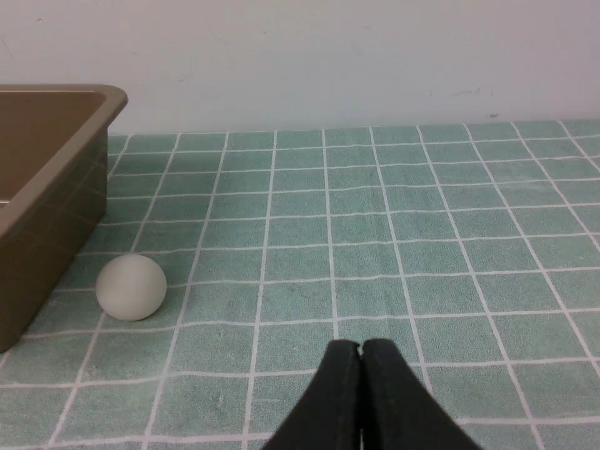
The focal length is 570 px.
The estimated depth of point x=126, y=31 from the camera is fifty-four centimetres.
Measured from the camera, the bin at x=24, y=206 is thirty-one centimetres away.
In the real scene, point x=380, y=100 and the bin at x=24, y=206 are separated by thirty-seven centimetres, point to point.
Seen from the camera, point x=385, y=318 lies at a depth of thirty-five centimetres.
